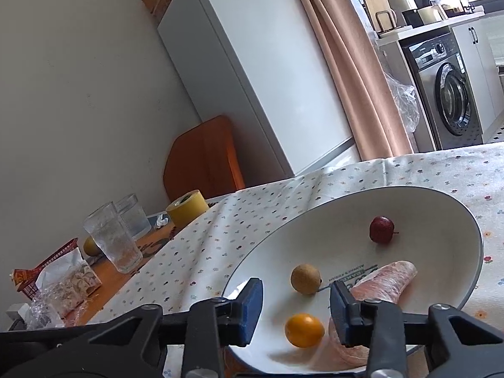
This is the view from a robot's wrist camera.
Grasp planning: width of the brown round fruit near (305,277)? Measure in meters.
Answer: about 0.025 metres
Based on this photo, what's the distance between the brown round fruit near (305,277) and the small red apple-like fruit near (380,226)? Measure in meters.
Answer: about 0.076 metres
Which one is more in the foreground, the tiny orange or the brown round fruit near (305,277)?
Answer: the tiny orange
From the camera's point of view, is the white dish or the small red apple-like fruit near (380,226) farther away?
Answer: the small red apple-like fruit
